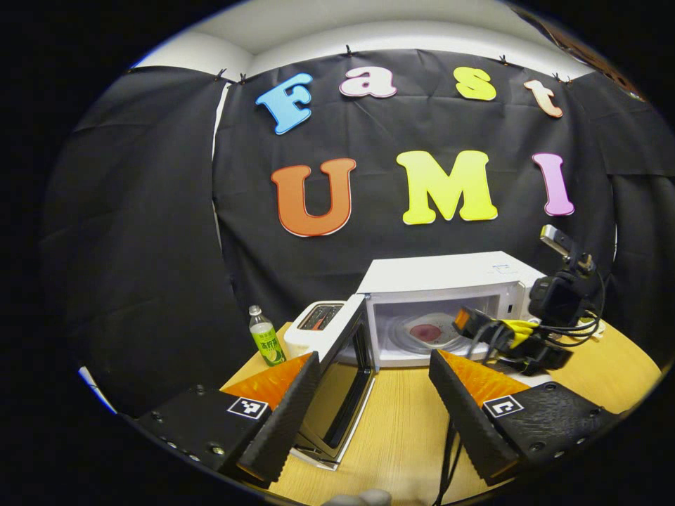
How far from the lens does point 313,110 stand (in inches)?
27.29

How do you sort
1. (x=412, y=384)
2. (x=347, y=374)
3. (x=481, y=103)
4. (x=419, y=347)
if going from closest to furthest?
(x=347, y=374)
(x=412, y=384)
(x=419, y=347)
(x=481, y=103)

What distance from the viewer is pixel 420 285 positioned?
0.380m

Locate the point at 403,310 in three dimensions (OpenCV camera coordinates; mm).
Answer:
(174, 180, 572)

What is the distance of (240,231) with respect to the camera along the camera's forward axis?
2.475ft

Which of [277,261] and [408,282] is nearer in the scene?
[408,282]

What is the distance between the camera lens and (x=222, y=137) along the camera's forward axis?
0.743 meters

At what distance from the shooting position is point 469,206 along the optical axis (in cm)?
62.8

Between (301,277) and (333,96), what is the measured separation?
78.1cm

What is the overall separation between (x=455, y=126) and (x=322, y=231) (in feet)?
2.093

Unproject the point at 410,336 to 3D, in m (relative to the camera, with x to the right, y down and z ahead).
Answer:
(0.170, 0.234, 0.489)

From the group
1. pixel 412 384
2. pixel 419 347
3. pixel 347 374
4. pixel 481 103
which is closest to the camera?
pixel 347 374

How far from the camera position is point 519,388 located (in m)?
0.063

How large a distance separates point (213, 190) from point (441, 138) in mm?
861

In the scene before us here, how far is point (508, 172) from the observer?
1.857ft

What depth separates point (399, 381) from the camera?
1.290ft

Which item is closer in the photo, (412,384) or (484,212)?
(412,384)

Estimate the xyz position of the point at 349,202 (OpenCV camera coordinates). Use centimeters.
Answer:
(3.4, -18.7, 71.1)

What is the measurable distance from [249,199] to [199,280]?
1.216 ft

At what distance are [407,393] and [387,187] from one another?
65.5cm

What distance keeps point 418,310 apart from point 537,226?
0.555 m

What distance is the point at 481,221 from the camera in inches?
24.57

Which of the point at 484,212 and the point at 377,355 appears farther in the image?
the point at 484,212
